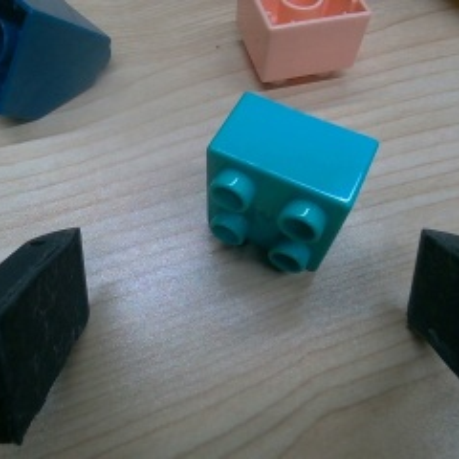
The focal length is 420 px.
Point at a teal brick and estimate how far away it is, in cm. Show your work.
Position in the image: (291, 192)
Opposite edges: (207, 154), (348, 213)
Apparent span = sqrt((348 - 207)^2 + (213 - 154)^2) = 153 px
Physical span ≈ 3.1 cm
Distance = focal length * physical span / apparent span = 420 * 3.1 / 153 = 8.5 cm
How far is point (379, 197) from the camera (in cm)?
11.9
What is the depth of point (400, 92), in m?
0.138
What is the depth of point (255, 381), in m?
0.095
